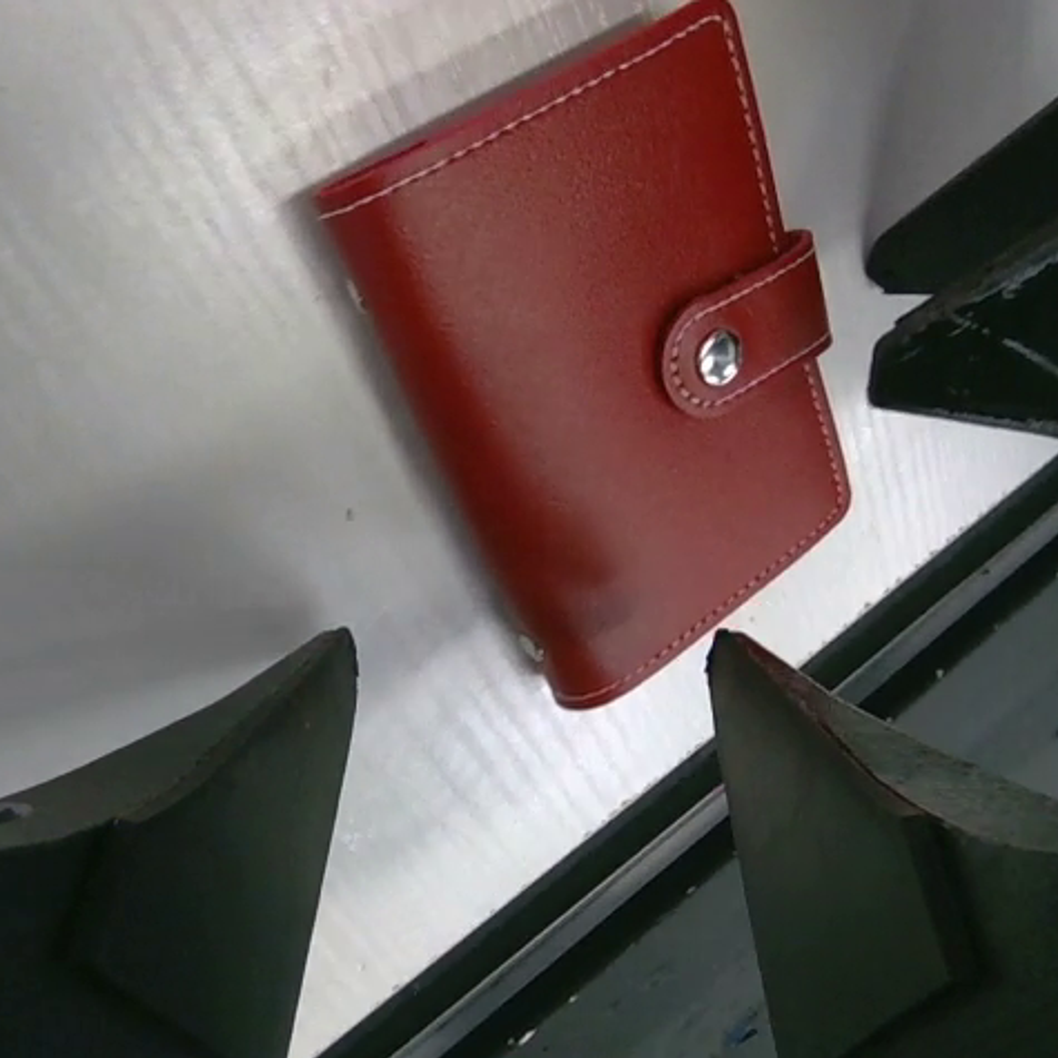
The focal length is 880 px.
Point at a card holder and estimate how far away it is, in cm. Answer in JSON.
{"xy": [582, 277], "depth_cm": 13.5}
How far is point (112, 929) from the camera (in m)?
0.067
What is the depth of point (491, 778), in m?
0.179
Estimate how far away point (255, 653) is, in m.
0.144
